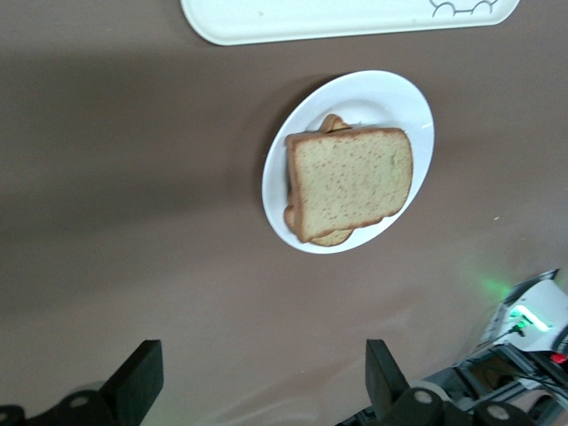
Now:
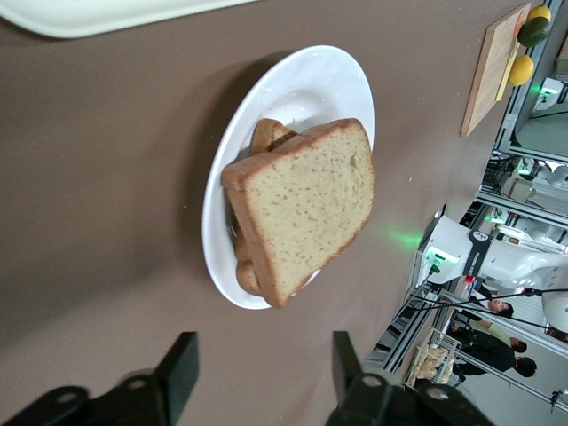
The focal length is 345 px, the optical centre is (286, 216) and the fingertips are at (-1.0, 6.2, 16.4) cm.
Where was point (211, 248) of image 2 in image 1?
[268, 187]
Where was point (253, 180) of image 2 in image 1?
[302, 145]
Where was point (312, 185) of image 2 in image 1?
[348, 165]
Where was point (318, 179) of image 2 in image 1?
[354, 162]
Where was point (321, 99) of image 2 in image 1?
[385, 112]
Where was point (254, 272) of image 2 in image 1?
[293, 213]
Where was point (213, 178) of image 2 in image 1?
[278, 137]
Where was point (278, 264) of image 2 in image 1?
[307, 209]
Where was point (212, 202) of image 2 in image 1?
[275, 154]
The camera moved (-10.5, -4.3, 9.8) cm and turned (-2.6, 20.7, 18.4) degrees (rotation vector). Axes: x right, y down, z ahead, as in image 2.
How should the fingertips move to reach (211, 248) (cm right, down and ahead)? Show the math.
In image 1: (268, 187)
Lens distortion: small
With the camera's turn undone = (268, 187) rotated by (2.6, -20.7, -18.4) degrees = (124, 197)
Parallax in x = 124 - 211 = -87 px
Pixels from centre = 124 - 286 = -162 px
Depth = (focal length * move right - pixels from centre * move ahead) / parallax = (345 * (-10.5) - (-162) * 9.8) / (-87) = (-3622.5 - (-1587.6)) / (-87) = -2034.9 / (-87) = 23.4 cm
Right of the camera = (x - centre x) * depth / focal length = (211 - 286) * 23.4 / 345 = -5.1 cm
Down from the camera = (y - centre y) * depth / focal length = (248 - 216) * 23.4 / 345 = 2.2 cm
Offset = (right, down, depth) - fingertips = (-5.1, 2.2, 23.4) - (-1.0, 6.2, 16.4) = (-4.1, -4.0, 7.0) cm
Is that point where the fingertips would close? no
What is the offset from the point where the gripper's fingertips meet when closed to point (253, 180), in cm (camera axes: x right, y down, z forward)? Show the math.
In image 1: (302, 145)
Lens distortion: small
With the camera's turn undone = (302, 145) rotated by (2.6, -20.7, -18.4) degrees = (147, 143)
Parallax in x = 147 - 253 = -106 px
Pixels from centre = 147 - 286 = -139 px
Depth = (focal length * move right - pixels from centre * move ahead) / parallax = (345 * (-10.5) - (-139) * 9.8) / (-106) = (-3622.5 - (-1362.2)) / (-106) = -2260.3 / (-106) = 21.3 cm
Right of the camera = (x - centre x) * depth / focal length = (253 - 286) * 21.3 / 345 = -2.0 cm
Down from the camera = (y - centre y) * depth / focal length = (180 - 216) * 21.3 / 345 = -2.2 cm
Offset = (right, down, depth) - fingertips = (-2.0, -2.2, 21.3) - (-1.0, 6.2, 16.4) = (-1.0, -8.4, 4.9) cm
Is that point where the fingertips would close? no
